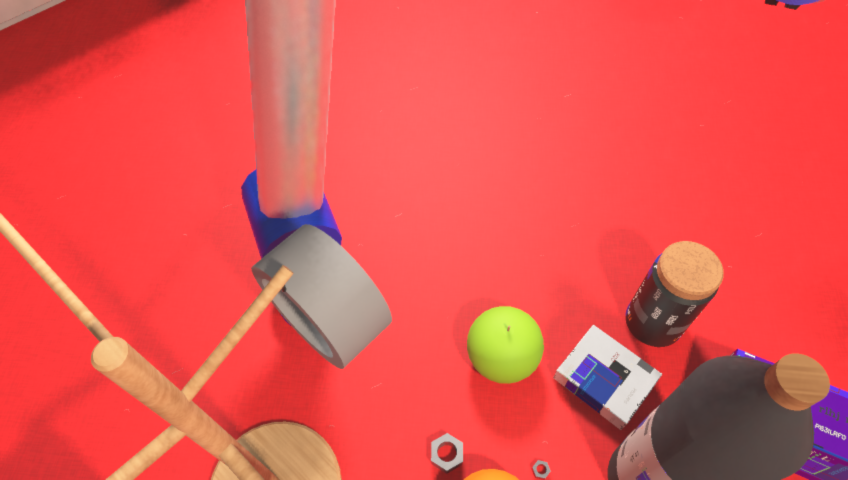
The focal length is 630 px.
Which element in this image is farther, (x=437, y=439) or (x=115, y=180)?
(x=115, y=180)

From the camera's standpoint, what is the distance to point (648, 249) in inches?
30.52

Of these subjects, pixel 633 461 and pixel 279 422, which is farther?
pixel 279 422

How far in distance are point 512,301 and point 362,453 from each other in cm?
24.3

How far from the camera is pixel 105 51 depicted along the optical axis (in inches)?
38.79

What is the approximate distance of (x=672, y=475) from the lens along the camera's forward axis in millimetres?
483

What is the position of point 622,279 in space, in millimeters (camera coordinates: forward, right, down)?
(754, 239, 48)

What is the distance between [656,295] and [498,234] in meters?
0.223

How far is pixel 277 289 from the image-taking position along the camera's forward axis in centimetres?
39.6

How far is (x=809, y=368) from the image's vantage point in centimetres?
37.2

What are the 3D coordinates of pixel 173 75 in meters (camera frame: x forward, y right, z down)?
(0.954, -0.382, -0.251)

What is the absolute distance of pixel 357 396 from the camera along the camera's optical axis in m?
0.686

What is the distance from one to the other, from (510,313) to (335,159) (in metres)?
0.350

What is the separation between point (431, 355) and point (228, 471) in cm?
24.3

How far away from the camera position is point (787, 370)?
0.372 meters

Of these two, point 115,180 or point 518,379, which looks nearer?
point 518,379

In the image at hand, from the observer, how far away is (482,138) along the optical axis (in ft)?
2.870
